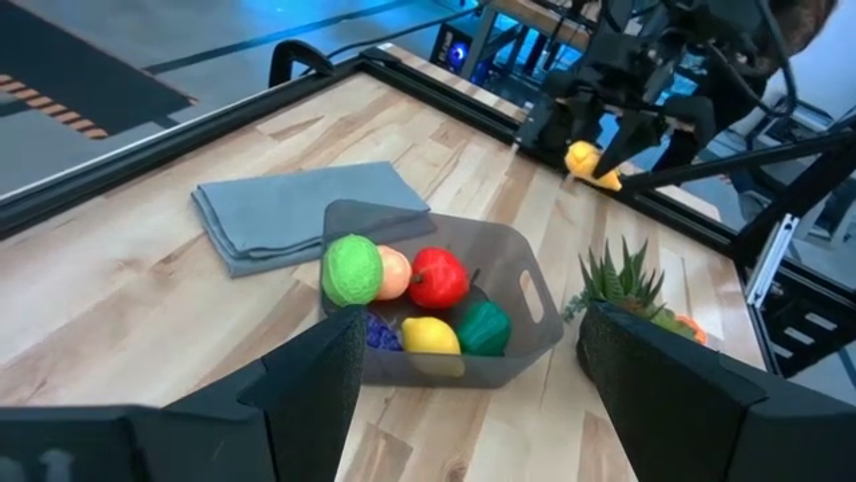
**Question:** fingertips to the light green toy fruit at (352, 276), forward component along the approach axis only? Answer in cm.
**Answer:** It's 20.3 centimeters.

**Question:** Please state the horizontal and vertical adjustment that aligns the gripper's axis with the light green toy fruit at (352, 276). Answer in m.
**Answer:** Shift 0.071 meters to the left and 0.078 meters down.

